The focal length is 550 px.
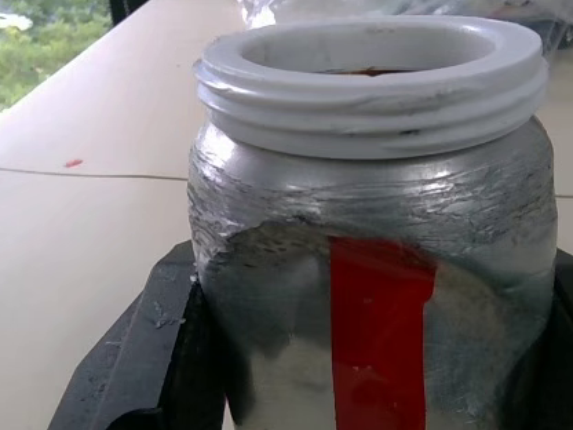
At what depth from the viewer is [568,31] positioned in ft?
1.106

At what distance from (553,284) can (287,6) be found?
13.54 inches

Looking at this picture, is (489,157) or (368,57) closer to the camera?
(489,157)

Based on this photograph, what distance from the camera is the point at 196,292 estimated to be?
7.3cm

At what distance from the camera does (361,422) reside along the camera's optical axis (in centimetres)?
6.7

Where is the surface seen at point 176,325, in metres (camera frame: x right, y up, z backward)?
(-0.013, -0.014, -0.068)

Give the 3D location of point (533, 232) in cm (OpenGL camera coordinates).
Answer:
(2.8, -0.2, -6.1)

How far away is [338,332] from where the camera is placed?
62mm

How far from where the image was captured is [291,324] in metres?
0.063

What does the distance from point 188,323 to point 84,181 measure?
7.64 inches

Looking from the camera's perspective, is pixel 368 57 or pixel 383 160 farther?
pixel 368 57

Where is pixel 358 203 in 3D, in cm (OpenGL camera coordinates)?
(0.8, 0.1, -5.7)

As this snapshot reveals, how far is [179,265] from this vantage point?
0.257 feet

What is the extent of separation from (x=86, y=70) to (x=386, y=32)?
33.9 centimetres

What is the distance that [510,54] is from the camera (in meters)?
0.059

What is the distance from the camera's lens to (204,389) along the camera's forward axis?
7.2cm

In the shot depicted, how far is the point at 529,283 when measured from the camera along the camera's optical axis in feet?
0.206
